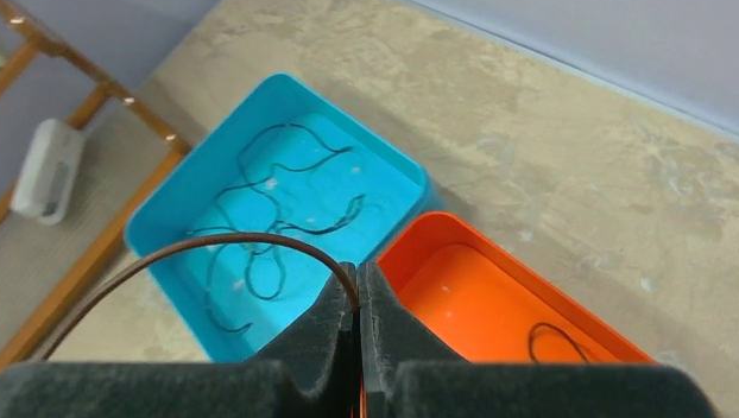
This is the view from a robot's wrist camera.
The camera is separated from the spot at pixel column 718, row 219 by 12 inches.
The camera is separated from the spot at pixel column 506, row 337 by 13 inches.
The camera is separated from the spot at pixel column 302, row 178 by 17 inches.
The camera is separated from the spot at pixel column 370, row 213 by 15 inches.
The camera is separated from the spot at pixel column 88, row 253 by 18 inches.
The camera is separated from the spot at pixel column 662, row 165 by 13 inches.
